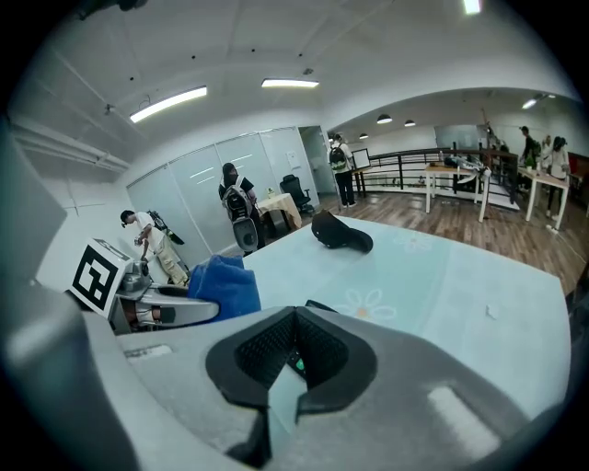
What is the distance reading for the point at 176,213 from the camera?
2398mm

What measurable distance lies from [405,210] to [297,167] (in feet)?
9.25

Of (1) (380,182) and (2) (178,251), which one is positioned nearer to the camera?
(2) (178,251)

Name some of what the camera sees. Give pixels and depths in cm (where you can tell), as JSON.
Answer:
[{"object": "cloth", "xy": [225, 286], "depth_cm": 16.1}, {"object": "black cap", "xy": [341, 233], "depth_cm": 47.2}, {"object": "calculator", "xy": [317, 306]}]

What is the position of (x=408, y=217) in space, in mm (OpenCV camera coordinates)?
(1849, -315, 1969)

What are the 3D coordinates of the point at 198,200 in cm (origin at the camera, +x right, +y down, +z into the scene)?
(-213.1, -78.1, 258.8)

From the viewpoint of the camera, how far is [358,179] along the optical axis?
12.062ft

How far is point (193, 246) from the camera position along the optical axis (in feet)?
8.93

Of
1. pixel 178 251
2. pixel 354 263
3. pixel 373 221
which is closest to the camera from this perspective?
pixel 354 263

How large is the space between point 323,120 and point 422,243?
484.2 cm

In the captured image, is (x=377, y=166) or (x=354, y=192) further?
(x=354, y=192)

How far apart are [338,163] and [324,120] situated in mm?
2293

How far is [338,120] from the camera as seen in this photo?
10.666 feet

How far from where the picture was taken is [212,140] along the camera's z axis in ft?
7.96

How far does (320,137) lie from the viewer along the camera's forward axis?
3837 mm

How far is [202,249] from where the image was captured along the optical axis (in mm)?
2840

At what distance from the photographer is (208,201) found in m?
2.71

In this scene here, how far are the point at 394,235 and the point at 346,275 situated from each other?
0.944 ft
